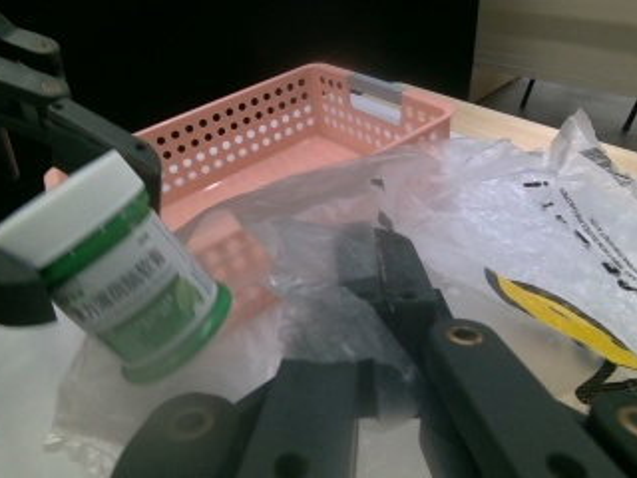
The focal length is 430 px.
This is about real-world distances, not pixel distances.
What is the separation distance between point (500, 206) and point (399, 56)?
94.1 cm

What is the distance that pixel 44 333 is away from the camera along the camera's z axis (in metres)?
0.35

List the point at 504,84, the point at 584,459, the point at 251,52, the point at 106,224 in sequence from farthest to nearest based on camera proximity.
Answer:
1. the point at 504,84
2. the point at 251,52
3. the point at 106,224
4. the point at 584,459

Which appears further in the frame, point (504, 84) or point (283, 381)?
point (504, 84)

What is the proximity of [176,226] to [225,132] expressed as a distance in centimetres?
11.3

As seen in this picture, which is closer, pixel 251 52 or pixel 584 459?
pixel 584 459

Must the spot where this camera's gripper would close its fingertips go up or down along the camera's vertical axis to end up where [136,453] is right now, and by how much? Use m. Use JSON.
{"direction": "down", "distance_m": 0.019}

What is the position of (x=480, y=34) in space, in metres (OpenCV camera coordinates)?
(0.597, -0.750, 1.565)

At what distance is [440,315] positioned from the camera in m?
0.08

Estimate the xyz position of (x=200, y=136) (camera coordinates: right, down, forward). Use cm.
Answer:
(-11.9, -10.3, 43.7)

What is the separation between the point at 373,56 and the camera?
1.05 m

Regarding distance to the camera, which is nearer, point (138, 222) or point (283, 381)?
point (283, 381)

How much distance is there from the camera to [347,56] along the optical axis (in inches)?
39.37

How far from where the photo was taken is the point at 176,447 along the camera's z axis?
51 mm

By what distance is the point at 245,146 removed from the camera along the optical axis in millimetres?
477

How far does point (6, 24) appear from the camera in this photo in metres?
0.15

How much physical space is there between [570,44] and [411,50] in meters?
0.61

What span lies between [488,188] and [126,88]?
0.66m

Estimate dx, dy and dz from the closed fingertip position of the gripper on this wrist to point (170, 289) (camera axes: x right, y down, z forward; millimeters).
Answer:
(-51, 7, 3)

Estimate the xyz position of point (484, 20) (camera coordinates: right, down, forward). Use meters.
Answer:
(0.597, -0.783, 1.528)

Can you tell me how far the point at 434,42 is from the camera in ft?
3.86

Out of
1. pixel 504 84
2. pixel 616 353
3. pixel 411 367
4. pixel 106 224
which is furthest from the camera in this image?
pixel 504 84

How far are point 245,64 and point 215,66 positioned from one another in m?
0.06

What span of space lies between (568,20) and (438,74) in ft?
1.56

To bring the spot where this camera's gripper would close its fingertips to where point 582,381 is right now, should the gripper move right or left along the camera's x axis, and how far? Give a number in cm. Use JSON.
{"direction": "right", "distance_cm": 12.7}

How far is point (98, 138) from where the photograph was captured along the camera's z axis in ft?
0.41

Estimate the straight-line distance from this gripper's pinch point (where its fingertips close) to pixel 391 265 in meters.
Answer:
0.02
